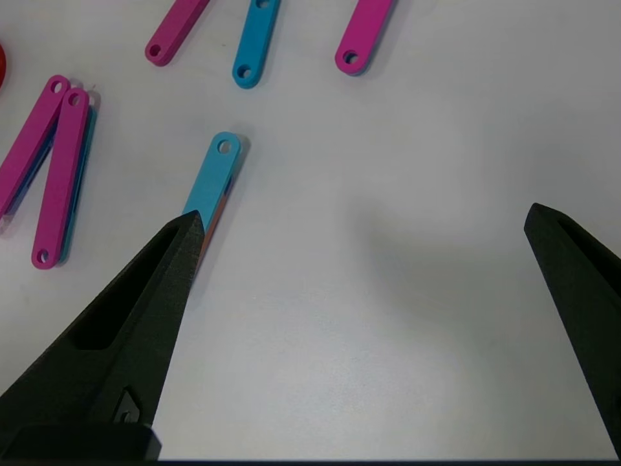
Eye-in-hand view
Query: From this vantage point, how far off is pixel (182, 356)?
[A] 396 millimeters
[B] 123 millimeters
[C] 268 millimeters
[D] 181 millimeters
Result: [C] 268 millimeters
Query: Give me the range from the camera to pixel (303, 57).
[A] 87 millimeters
[B] 156 millimeters
[C] 279 millimeters
Result: [C] 279 millimeters
Query: camera to pixel (468, 369) distance pls
[A] 106 millimeters
[B] 223 millimeters
Result: [B] 223 millimeters
Query: Quick one: depth of pixel (385, 307)?
[A] 37 millimeters
[B] 69 millimeters
[C] 129 millimeters
[D] 240 millimeters
Result: [D] 240 millimeters
Query: Work out how far pixel (443, 437) is from the camera's viewpoint.
[A] 141 millimeters
[B] 91 millimeters
[C] 58 millimeters
[D] 220 millimeters
Result: [D] 220 millimeters
Query: Depth of pixel (323, 163) from the viewer?
[A] 168 millimeters
[B] 413 millimeters
[C] 264 millimeters
[D] 648 millimeters
Result: [C] 264 millimeters
Query: Looking at this photo, what's the depth of pixel (587, 338)?
[A] 9 millimeters
[B] 42 millimeters
[C] 20 millimeters
[D] 89 millimeters
Result: [D] 89 millimeters
